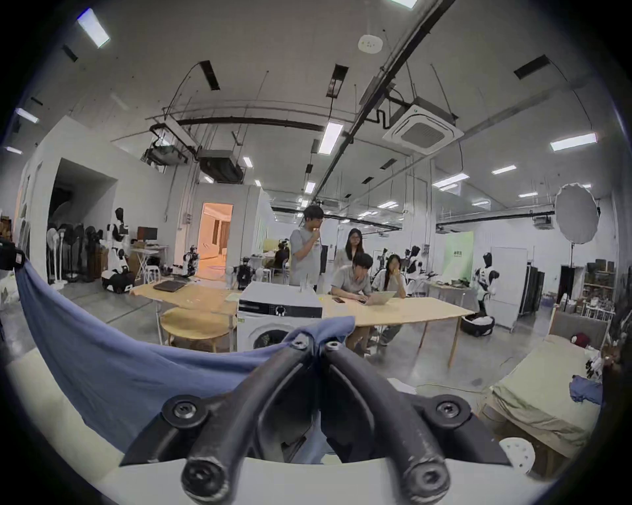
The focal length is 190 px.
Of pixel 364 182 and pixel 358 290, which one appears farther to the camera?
pixel 364 182

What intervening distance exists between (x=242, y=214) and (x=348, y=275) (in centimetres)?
488.5

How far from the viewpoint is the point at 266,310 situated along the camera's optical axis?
116.7 cm

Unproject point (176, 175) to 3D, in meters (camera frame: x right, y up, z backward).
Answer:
(-4.469, 2.485, -4.602)

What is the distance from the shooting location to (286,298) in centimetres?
131.5

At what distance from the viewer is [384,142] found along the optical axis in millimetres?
5450

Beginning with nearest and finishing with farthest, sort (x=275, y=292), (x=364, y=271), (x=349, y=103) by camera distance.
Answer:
(x=275, y=292) → (x=364, y=271) → (x=349, y=103)

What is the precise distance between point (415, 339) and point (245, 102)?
6.57m

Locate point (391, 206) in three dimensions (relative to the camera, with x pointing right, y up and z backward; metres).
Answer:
(3.212, 1.977, -7.428)

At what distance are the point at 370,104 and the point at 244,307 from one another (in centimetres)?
323.8

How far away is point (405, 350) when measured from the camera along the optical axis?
217.6cm

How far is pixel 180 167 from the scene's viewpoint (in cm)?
461.2

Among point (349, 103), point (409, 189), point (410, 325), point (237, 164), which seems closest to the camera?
point (410, 325)

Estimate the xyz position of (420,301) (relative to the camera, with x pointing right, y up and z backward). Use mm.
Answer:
(1284, -601, -2030)

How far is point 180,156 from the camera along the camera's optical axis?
4088mm

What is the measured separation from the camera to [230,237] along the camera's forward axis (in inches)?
225.95

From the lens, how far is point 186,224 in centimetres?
516.0

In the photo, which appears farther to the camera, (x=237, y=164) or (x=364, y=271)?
(x=237, y=164)

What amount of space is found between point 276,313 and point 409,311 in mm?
1260

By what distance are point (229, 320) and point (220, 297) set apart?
0.675 feet

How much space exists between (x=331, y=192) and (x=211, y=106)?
6.96 m

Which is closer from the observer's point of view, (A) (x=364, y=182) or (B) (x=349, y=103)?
(B) (x=349, y=103)

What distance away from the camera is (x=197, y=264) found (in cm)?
320.4
